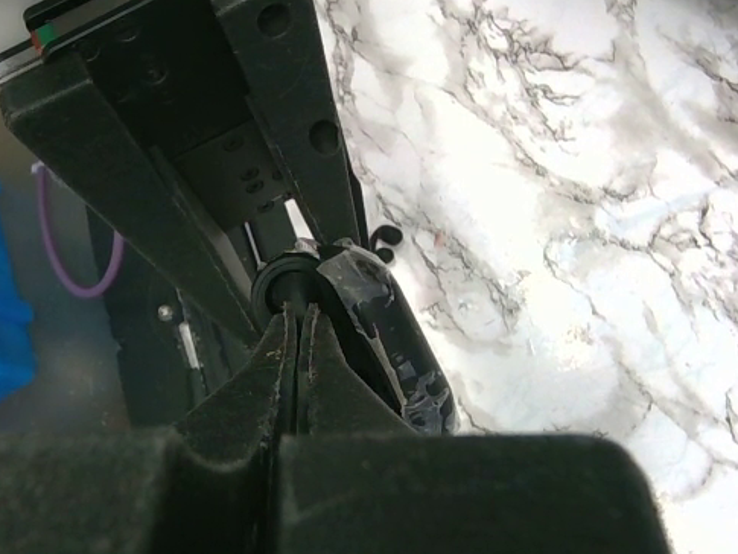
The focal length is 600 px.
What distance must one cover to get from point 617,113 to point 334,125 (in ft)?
1.02

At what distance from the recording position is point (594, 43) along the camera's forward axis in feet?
1.38

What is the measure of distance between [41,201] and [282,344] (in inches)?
18.29

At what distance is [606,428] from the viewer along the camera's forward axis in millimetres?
351

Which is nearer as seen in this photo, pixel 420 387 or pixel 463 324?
pixel 420 387

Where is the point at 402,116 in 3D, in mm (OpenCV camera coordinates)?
(24, -119, 439)

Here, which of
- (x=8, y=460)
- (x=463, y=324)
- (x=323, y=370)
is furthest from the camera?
(x=463, y=324)

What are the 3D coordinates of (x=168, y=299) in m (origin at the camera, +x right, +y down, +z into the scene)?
(-0.151, 0.016, 0.439)

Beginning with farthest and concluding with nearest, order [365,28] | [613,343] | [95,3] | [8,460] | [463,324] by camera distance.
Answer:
[365,28]
[463,324]
[613,343]
[95,3]
[8,460]

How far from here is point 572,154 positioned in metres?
0.40

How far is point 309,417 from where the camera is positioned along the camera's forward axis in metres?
0.09

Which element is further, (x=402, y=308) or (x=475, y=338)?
(x=475, y=338)

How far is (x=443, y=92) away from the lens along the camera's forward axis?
0.44m

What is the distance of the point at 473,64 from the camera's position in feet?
1.43

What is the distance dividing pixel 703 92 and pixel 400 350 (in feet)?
1.15

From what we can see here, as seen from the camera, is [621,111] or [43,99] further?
[621,111]

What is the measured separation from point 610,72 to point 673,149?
0.228ft

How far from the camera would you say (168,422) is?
1.353 ft

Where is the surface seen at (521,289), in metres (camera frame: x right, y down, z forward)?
(0.095, 0.008, 0.384)

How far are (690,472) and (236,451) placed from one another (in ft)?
1.10

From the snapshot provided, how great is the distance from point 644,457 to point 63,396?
15.54 inches

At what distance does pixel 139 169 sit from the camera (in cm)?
13.7

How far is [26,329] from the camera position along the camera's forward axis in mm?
455
